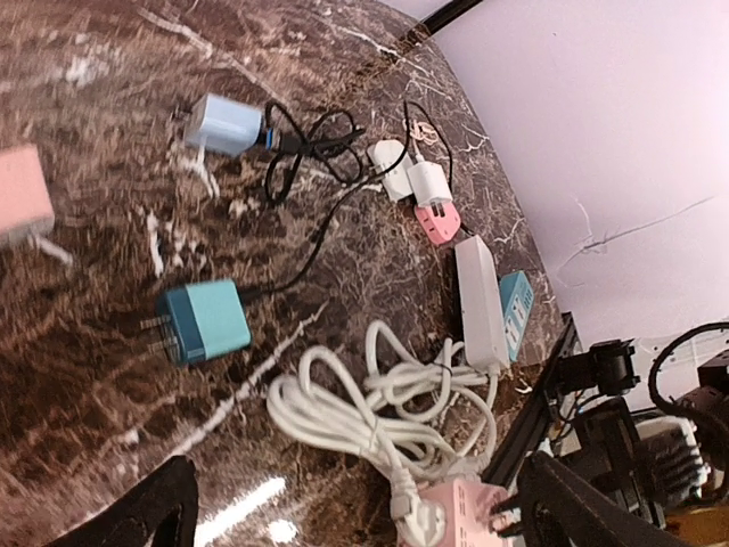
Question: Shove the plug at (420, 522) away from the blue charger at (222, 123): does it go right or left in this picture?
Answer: right

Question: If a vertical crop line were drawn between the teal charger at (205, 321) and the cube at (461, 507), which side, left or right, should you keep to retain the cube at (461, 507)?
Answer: right

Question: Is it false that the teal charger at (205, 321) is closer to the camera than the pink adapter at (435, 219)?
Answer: no

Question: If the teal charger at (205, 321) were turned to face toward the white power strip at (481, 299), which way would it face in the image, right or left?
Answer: right

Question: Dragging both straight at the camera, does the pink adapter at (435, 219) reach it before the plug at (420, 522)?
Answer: no

